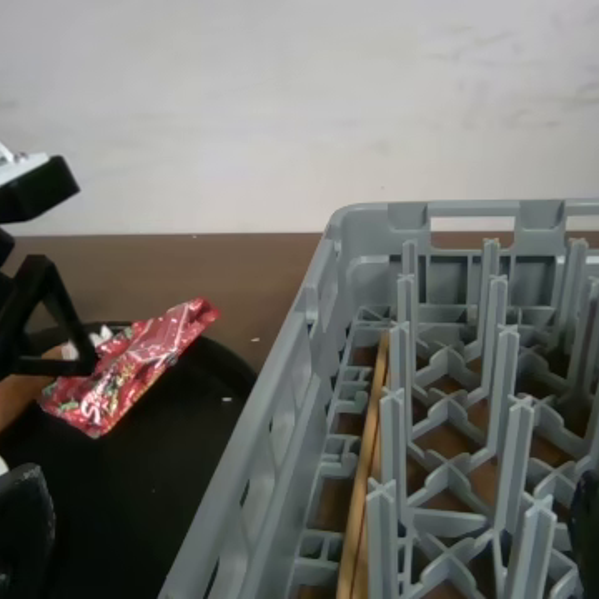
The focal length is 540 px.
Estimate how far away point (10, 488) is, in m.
0.08
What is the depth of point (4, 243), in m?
0.30
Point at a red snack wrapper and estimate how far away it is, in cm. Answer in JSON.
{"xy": [92, 400], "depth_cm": 36.8}
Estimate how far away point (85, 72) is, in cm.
60.8
